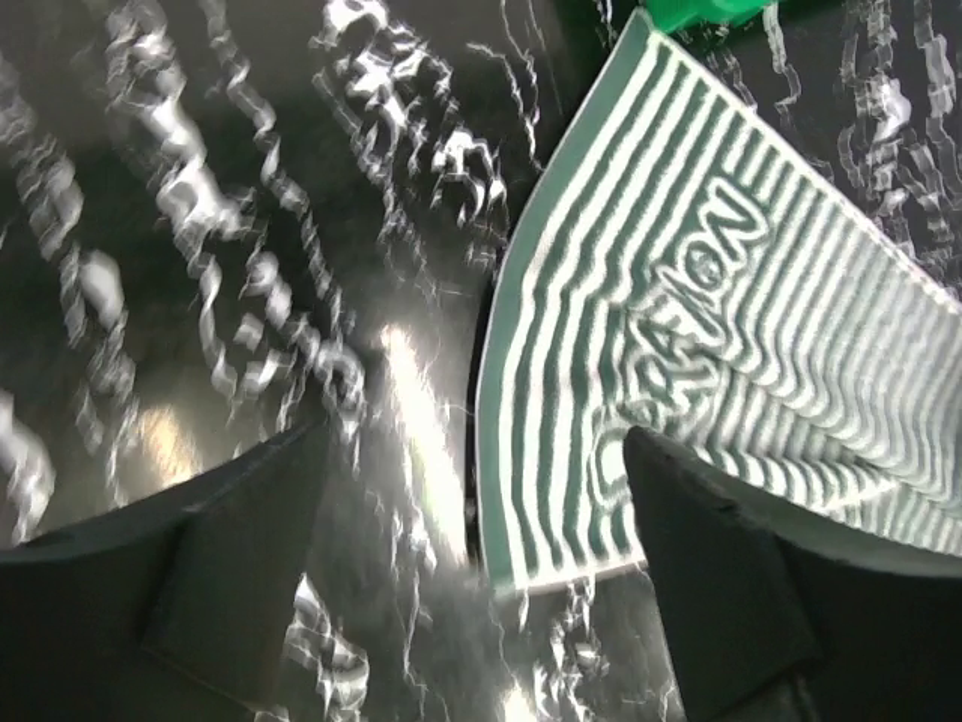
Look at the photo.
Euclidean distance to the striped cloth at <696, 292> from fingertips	10.2 inches
